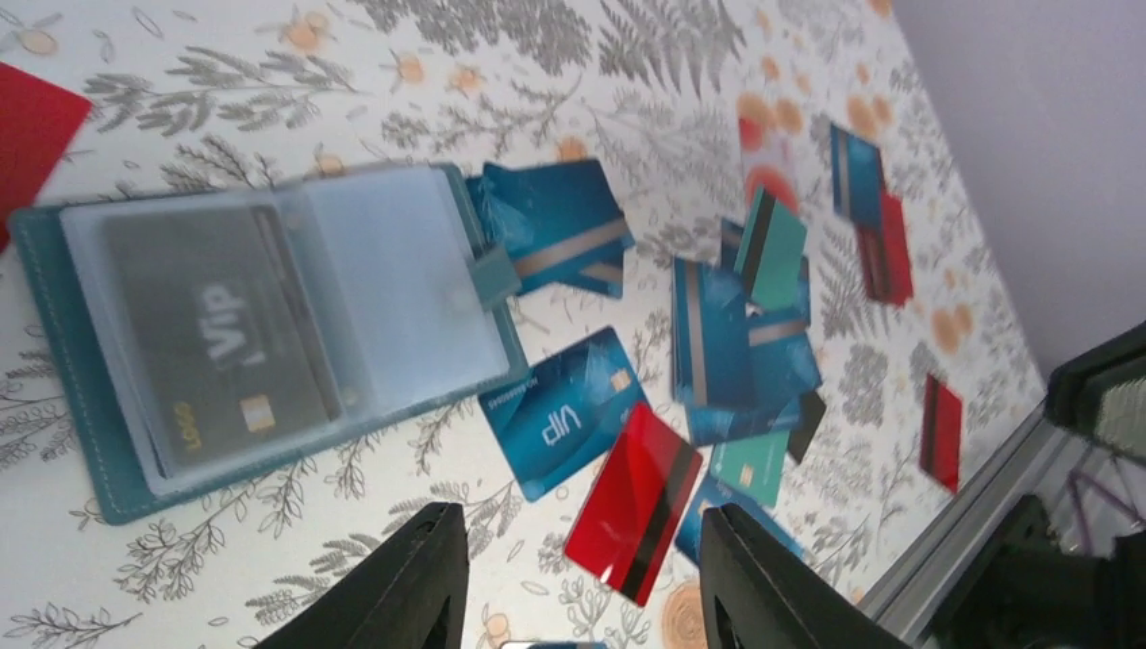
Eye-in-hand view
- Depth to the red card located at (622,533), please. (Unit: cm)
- approximately 28 centimeters
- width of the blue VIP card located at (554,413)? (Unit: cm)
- approximately 5 centimeters
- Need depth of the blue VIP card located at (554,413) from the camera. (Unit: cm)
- approximately 28 centimeters
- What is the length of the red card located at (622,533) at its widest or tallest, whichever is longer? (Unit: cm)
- approximately 8 centimeters
